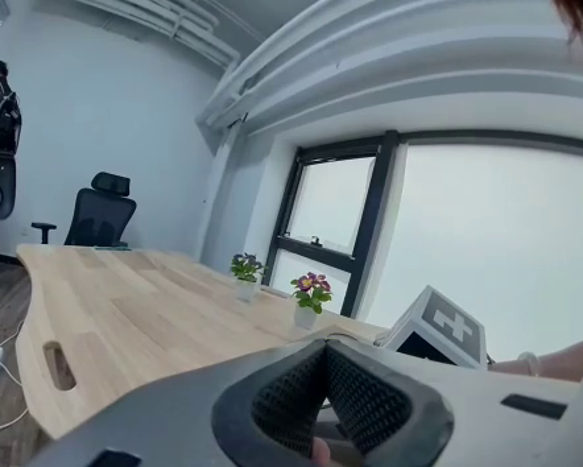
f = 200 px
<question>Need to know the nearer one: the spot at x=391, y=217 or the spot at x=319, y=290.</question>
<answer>The spot at x=319, y=290.</answer>
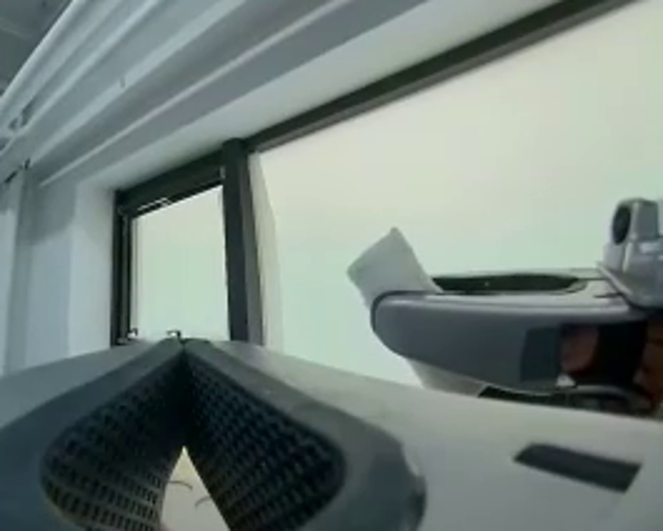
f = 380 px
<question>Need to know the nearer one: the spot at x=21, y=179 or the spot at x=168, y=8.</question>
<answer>The spot at x=168, y=8.</answer>
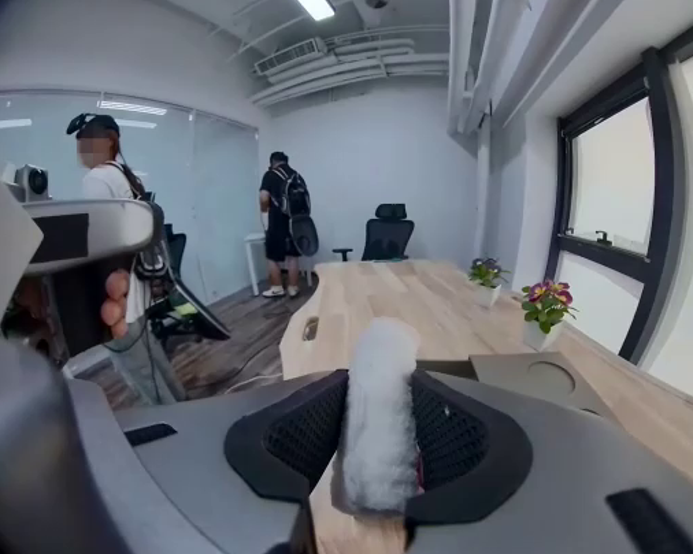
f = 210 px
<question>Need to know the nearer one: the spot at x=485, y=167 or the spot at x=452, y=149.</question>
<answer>The spot at x=485, y=167.</answer>
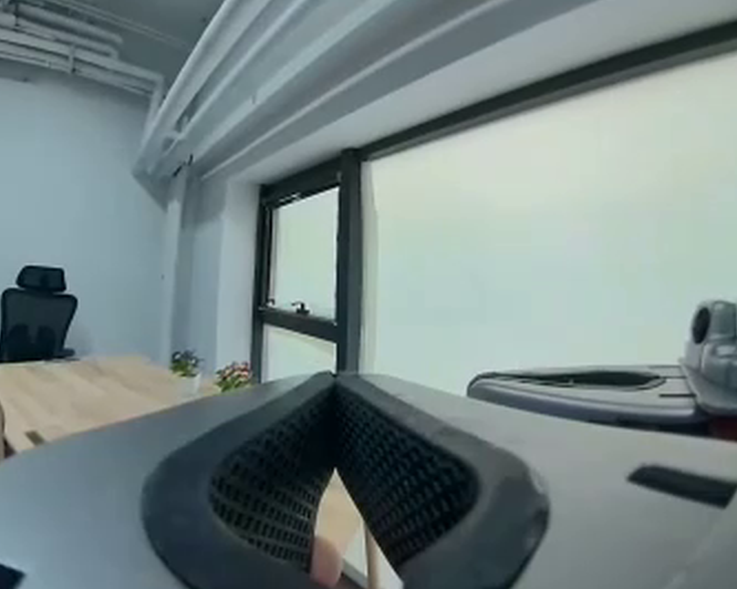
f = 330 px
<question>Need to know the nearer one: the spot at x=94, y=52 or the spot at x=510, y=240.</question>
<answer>The spot at x=510, y=240.</answer>
